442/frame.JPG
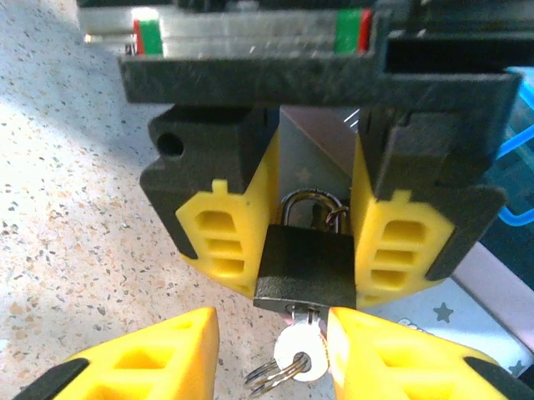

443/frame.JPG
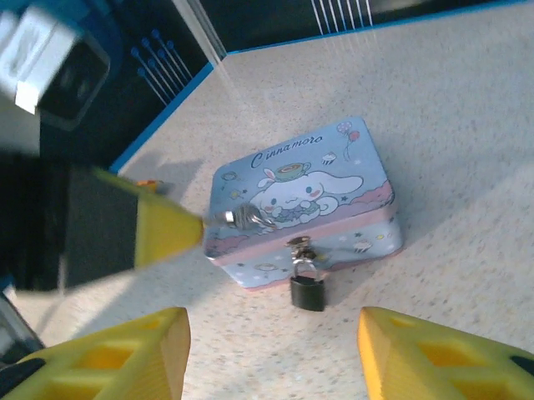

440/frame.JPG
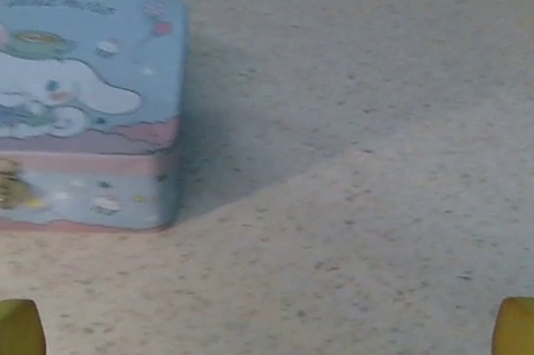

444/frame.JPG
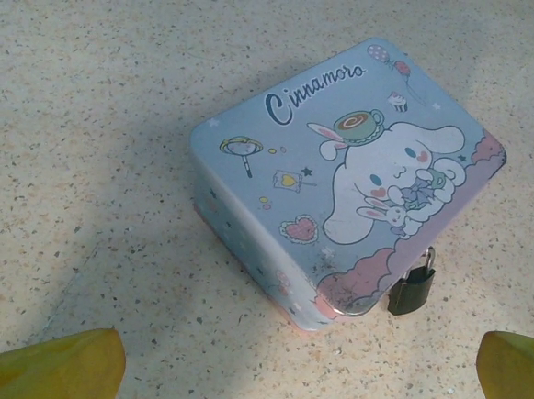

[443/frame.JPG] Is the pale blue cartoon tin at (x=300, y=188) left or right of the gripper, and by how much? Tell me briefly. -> Just about 2.8 cm to the right.
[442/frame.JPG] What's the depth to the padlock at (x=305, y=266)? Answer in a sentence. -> I'd estimate 10.1 cm.
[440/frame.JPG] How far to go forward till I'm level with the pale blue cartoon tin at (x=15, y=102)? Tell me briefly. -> Looks like 17.4 cm.
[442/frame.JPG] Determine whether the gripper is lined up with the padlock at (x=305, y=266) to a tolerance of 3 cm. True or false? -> True
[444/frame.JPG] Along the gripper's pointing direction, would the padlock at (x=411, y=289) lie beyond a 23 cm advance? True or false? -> False
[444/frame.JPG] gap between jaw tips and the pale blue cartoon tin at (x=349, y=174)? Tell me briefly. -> Approximately 12.5 cm.
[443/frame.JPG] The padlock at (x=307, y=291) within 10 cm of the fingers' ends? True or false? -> False
